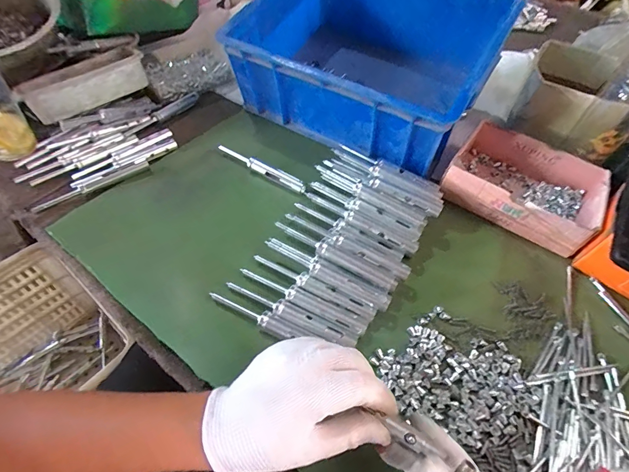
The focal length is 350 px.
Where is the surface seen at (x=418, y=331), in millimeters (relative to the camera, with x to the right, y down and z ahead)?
(107, 98, 358)

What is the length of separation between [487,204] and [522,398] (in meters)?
0.220

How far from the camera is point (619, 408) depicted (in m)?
0.317

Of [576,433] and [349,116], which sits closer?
[576,433]

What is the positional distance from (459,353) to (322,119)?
0.351 meters

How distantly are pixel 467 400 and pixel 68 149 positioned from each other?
0.568m

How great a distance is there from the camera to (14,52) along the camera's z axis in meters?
0.468

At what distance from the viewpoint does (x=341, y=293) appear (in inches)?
14.43

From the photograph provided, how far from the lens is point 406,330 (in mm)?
359

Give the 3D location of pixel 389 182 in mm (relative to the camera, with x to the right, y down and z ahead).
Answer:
(92, -65, 427)

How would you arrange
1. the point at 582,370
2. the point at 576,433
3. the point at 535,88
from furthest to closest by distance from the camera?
1. the point at 535,88
2. the point at 582,370
3. the point at 576,433

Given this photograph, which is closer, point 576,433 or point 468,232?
point 576,433

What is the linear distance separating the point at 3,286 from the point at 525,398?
36.59 inches

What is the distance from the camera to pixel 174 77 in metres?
0.577

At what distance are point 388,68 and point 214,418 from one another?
0.573m

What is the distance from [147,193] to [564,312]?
51.8 centimetres

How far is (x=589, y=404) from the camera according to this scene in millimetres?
319

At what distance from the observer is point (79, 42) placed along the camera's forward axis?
56.0 centimetres

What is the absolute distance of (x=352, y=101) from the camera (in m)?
0.433

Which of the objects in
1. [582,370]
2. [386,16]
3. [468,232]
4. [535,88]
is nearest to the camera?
[582,370]

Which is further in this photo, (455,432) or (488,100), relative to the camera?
(488,100)

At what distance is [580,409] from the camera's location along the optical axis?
1.031 feet

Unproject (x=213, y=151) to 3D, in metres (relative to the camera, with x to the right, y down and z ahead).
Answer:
(-0.145, -0.120, 0.499)
